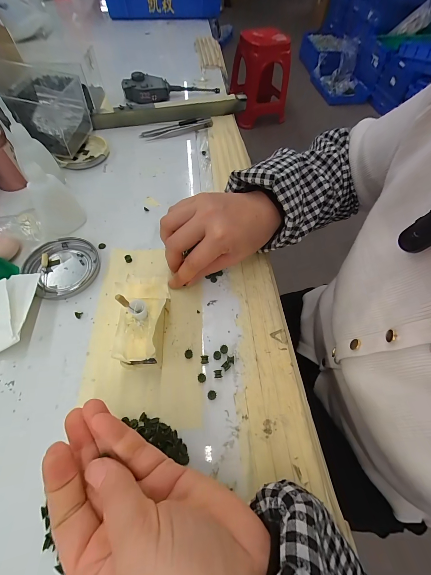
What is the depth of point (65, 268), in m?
0.270
